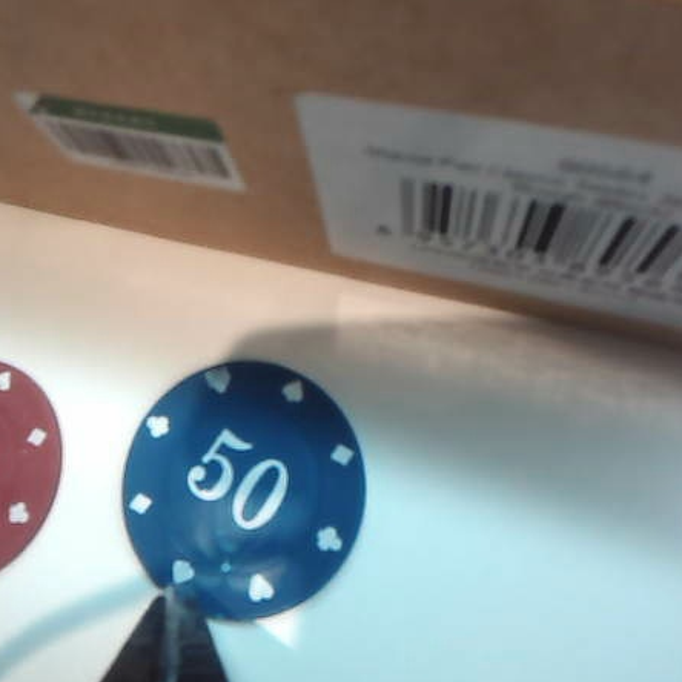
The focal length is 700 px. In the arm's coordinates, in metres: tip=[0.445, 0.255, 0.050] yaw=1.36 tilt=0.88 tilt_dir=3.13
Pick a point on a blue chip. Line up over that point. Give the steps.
Blue chip: at (244, 489)
Spot straight below the gripper: (197, 595)
Gap right in the image ≈ 0.007 m
Gap up in the image ≈ 0.015 m
Image right, in the arm's axes = (cos(yaw), sin(yaw)) = (cos(1.36), sin(1.36)) = (0.209, 0.978)
Image up, in the arm's axes = (-sin(yaw), cos(yaw)) = (-0.978, 0.209)
Move = gap right × image right + gap up × image up = 0.007 × (0.209, 0.978) + 0.015 × (-0.978, 0.209) = (-0.013, 0.010) m
New position = tip + move = (0.445, 0.255) + (-0.013, 0.010) = (0.432, 0.265) m
Distance to move = √((-0.013)² + 0.010²) = 0.016 m
Lined up to begin with (within 0.02 m)? 0.016 < 0.02, so yes
